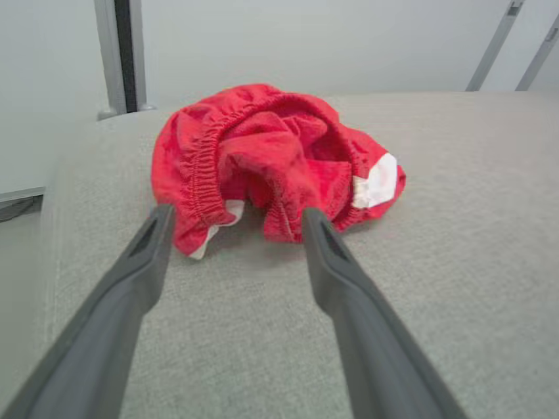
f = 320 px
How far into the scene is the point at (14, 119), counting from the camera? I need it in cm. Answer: Around 51.9 cm.
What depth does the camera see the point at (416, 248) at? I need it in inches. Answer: Somewhere near 9.1 in.
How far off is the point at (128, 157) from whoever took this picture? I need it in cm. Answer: It's 28.0 cm away.
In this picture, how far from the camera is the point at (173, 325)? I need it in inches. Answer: Close to 6.6 in.
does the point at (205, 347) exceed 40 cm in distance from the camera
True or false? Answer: false
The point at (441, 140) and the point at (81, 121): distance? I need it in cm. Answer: About 61.3 cm apart.
